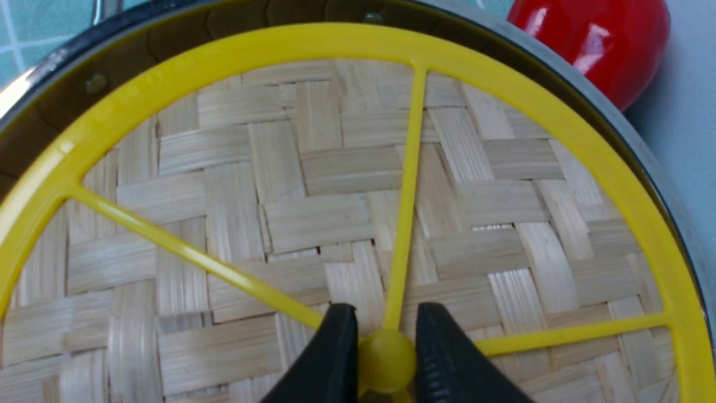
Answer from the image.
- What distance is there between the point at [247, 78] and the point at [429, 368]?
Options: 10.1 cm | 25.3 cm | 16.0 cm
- 10.1 cm
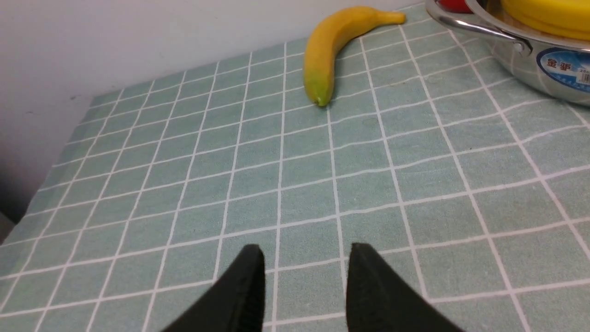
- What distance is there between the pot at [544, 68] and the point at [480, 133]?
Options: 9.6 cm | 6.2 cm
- 6.2 cm
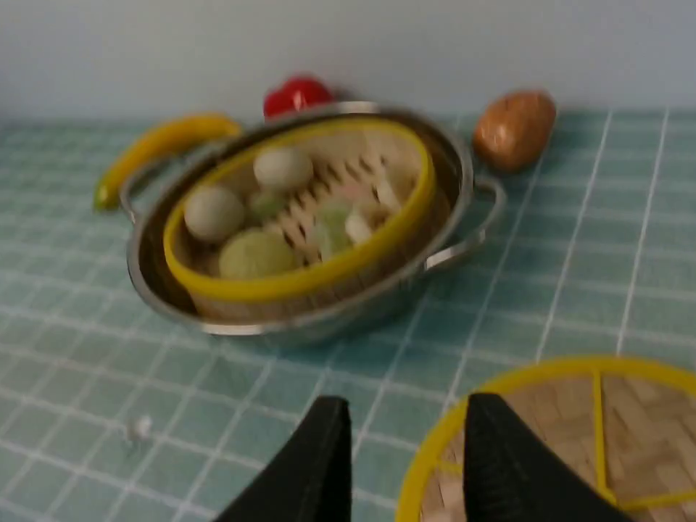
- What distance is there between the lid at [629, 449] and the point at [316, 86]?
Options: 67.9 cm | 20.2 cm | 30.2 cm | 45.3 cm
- 45.3 cm
